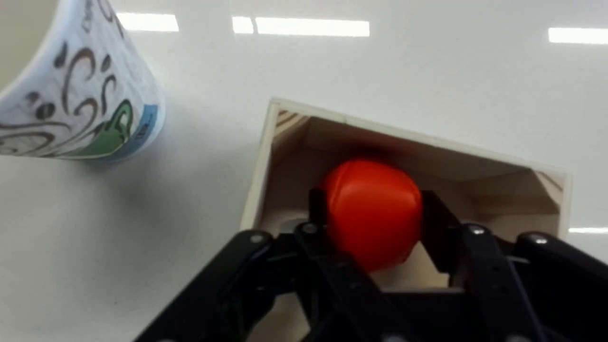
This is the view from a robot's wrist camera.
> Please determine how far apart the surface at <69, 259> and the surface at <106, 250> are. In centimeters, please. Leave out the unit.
1.9
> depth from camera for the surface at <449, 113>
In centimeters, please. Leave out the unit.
21.1
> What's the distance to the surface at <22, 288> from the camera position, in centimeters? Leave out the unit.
18.1
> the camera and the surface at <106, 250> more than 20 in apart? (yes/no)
No
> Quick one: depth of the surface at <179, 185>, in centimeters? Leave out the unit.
19.3
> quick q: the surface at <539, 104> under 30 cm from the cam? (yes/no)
Yes
